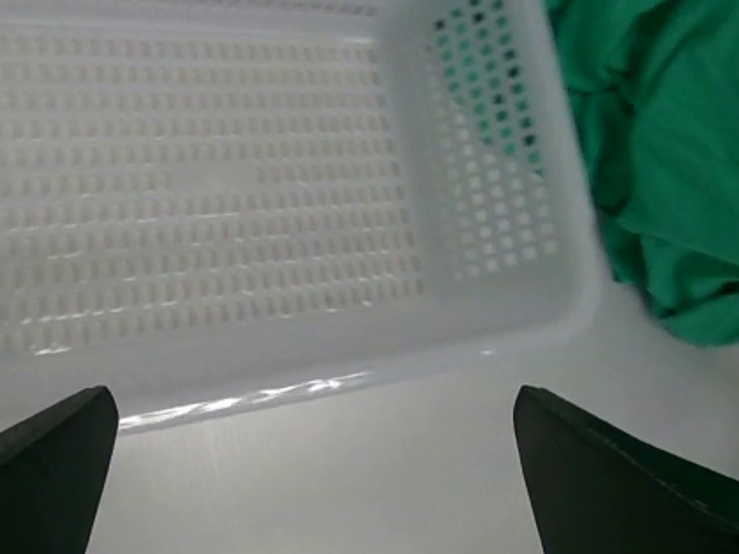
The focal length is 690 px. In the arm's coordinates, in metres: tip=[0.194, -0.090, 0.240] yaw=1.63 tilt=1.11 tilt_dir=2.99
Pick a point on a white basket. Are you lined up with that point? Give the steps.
White basket: at (193, 149)
Going straight down, the gripper lands at: (180, 422)
Error right in the image: about 0.020 m
Error up in the image: about 0.159 m
Image right, in the arm's axes = (cos(yaw), sin(yaw)) = (cos(1.63), sin(1.63)) = (-0.059, 0.998)
Image up, in the arm's axes = (-sin(yaw), cos(yaw)) = (-0.998, -0.059)
Move = error right * image right + error up * image up = 0.020 * (-0.059, 0.998) + 0.159 * (-0.998, -0.059) = (-0.160, 0.011) m
Target = tip + move = (0.194, -0.090) + (-0.160, 0.011) = (0.034, -0.079) m
Length of the move = sqrt((-0.160)^2 + 0.011^2) = 0.160 m
Lined up (within 0.02 m)? 0.160 >= 0.02, so no
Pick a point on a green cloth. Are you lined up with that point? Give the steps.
Green cloth: at (713, 7)
Going straight down, the gripper lands at: (180, 422)
Error right in the image: about 0.322 m
Error up in the image: about 0.260 m
Image right, in the arm's axes = (cos(yaw), sin(yaw)) = (cos(1.63), sin(1.63)) = (-0.059, 0.998)
Image up, in the arm's axes = (-sin(yaw), cos(yaw)) = (-0.998, -0.059)
Move = error right * image right + error up * image up = 0.322 * (-0.059, 0.998) + 0.260 * (-0.998, -0.059) = (-0.278, 0.306) m
Target = tip + move = (0.194, -0.090) + (-0.278, 0.306) = (-0.084, 0.216) m
Length of the move = sqrt((-0.278)^2 + 0.306^2) = 0.413 m
Lined up (within 0.02 m)? 0.413 >= 0.02, so no
